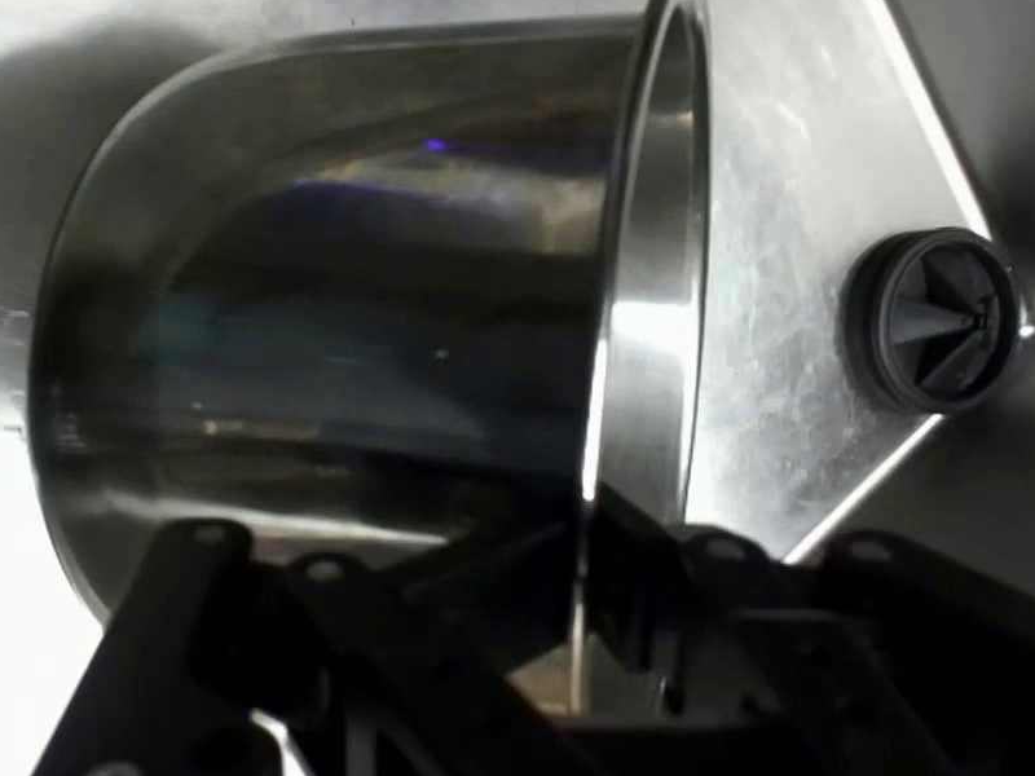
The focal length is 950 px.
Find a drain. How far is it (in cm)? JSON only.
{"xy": [938, 321], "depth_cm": 41.6}
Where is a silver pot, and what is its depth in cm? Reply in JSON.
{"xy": [348, 301], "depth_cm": 14.8}
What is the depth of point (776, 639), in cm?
10.3
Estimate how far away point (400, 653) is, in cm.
10.3
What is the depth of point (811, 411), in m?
0.420
